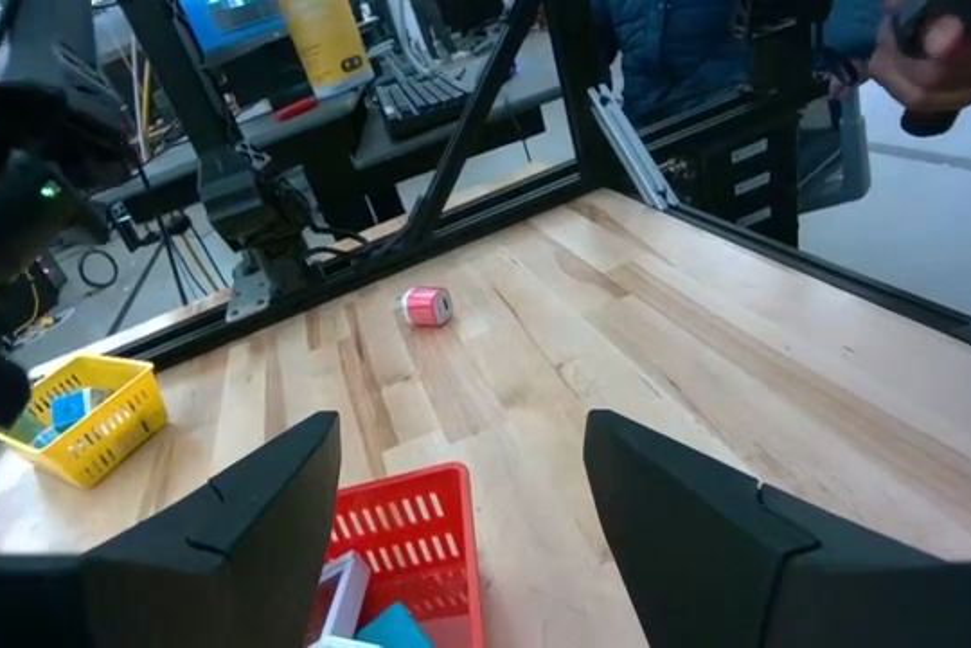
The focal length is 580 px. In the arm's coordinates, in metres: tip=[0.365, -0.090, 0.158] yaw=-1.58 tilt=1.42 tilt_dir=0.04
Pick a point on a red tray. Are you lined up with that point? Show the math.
Red tray: at (407, 530)
Where the gripper would land if it went straight down: below the image
Offset right in the image ≈ -0.064 m
Offset up in the image ≈ 0.119 m
Image right, in the arm's axes = (cos(yaw), sin(yaw)) = (cos(-1.58), sin(-1.58)) = (-0.009, -1.000)
Image up, in the arm's axes = (-sin(yaw), cos(yaw)) = (1.000, -0.009)
Move = offset right × image right + offset up × image up = -0.064 × (-0.009, -1.000) + 0.119 × (1.000, -0.009) = (0.120, 0.063) m
New position = tip + move = (0.365, -0.090) + (0.120, 0.063) = (0.485, -0.027) m
Distance to move = √(0.120² + 0.063²) = 0.136 m
Lined up (within 0.02 m)? 0.136 ≥ 0.02, so no
